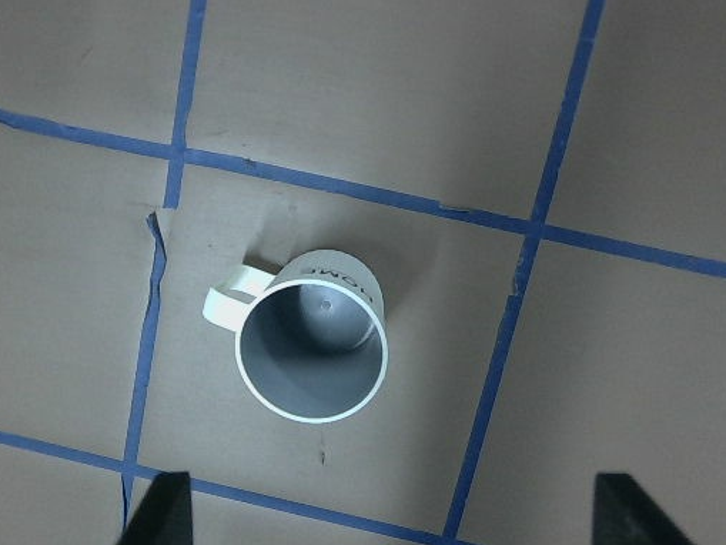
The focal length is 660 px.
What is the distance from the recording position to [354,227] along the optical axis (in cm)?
44.0

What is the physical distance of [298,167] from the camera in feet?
1.42

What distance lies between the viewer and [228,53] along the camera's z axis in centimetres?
41.6

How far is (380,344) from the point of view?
1.217ft

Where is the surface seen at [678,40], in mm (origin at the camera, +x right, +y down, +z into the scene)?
(192, -141, 407)

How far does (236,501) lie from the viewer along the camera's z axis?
19.32 inches

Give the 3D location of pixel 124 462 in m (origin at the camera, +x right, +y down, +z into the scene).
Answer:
(-0.176, 0.141, 0.486)

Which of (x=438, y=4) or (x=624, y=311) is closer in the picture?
(x=438, y=4)

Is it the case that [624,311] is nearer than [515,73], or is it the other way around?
[515,73]

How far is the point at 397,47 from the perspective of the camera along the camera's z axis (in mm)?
412

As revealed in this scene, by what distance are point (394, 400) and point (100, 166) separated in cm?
25.7

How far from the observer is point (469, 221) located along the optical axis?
17.20 inches

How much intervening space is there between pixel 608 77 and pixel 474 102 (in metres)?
0.08

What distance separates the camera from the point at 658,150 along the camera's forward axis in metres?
0.42

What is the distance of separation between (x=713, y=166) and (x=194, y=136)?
1.090ft

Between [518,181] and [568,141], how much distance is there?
3.9 cm

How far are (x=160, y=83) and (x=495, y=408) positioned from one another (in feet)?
1.03

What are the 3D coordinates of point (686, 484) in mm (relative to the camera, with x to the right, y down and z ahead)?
(226, 148, 475)

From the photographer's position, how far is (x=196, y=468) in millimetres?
486

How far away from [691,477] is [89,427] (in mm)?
430
